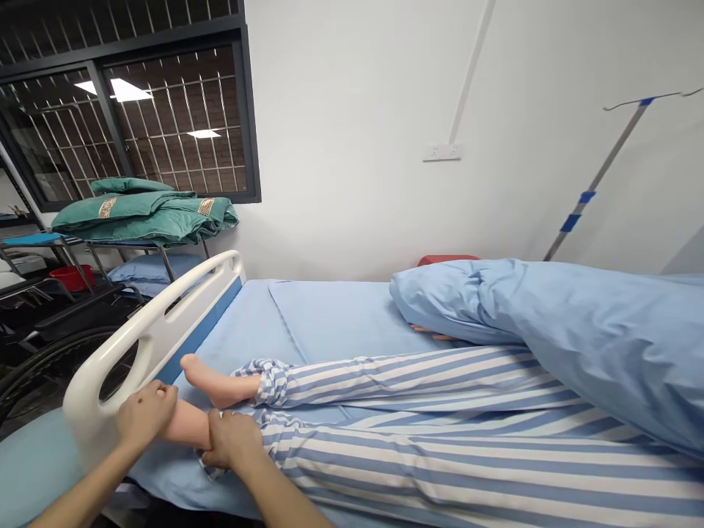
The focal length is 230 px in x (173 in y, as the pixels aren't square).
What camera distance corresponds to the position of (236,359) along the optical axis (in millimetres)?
577

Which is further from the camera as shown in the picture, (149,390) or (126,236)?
(126,236)

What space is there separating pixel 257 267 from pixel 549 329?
138.9cm

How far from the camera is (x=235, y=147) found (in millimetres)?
1729

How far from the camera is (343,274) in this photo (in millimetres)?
1633

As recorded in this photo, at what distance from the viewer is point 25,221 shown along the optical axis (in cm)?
104.8

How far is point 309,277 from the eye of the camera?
1.63 m

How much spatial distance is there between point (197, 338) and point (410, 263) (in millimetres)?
1306

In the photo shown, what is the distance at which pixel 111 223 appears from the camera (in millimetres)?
838

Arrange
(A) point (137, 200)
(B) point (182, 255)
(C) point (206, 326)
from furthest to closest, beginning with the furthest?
(B) point (182, 255), (A) point (137, 200), (C) point (206, 326)

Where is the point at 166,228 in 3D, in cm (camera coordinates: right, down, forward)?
(-76.9, -20.7, 77.6)

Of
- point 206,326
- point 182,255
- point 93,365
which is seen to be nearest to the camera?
point 93,365

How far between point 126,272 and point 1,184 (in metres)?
1.35

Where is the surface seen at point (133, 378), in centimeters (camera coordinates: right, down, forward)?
(-42.7, 31.6, 34.4)

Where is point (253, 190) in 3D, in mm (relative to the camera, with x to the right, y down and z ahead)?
(-580, -601, 1279)

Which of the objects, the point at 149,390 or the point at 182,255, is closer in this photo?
the point at 149,390

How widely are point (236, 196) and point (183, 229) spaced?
580mm

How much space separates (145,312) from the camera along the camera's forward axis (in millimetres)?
362

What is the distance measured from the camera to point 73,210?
76.3 cm

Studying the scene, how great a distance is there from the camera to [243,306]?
0.82m

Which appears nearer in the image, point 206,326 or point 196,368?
point 196,368

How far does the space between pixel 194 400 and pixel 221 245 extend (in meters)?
1.23

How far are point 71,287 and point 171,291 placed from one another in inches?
61.40
